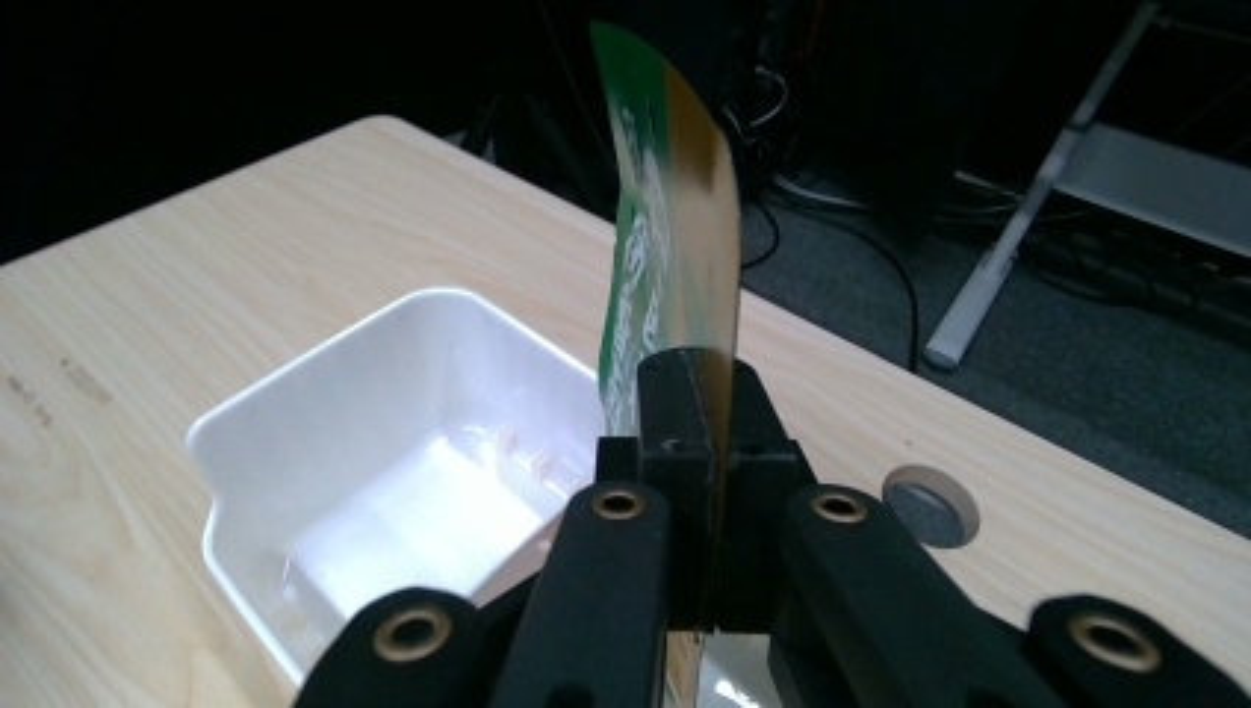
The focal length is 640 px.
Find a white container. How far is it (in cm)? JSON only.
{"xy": [396, 458], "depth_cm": 32.3}
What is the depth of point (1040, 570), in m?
0.306
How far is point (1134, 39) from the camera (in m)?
1.068
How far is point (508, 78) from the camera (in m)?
1.315
